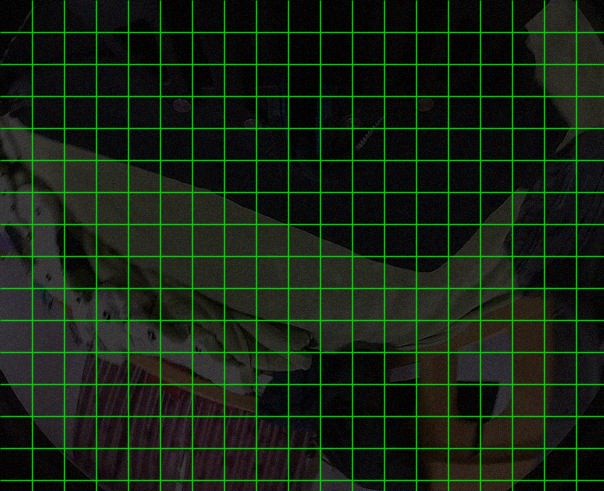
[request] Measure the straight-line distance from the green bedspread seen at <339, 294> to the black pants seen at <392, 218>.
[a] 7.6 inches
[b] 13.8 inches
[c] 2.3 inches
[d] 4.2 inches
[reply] [a]
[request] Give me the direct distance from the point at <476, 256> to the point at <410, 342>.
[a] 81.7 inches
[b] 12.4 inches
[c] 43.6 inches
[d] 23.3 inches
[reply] [b]
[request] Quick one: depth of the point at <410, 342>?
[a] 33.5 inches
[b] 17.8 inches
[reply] [b]
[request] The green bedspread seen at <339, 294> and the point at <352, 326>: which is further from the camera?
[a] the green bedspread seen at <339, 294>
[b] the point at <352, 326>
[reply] [b]
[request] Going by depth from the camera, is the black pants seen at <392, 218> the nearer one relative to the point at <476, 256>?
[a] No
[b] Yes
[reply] [b]
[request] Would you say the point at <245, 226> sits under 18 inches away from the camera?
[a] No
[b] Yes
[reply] [b]
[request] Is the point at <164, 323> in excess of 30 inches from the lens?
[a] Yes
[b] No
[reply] [b]
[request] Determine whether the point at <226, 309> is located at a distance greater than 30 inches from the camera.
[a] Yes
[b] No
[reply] [b]
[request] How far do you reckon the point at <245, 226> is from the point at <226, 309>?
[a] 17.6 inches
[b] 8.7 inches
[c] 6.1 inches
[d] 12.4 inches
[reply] [d]
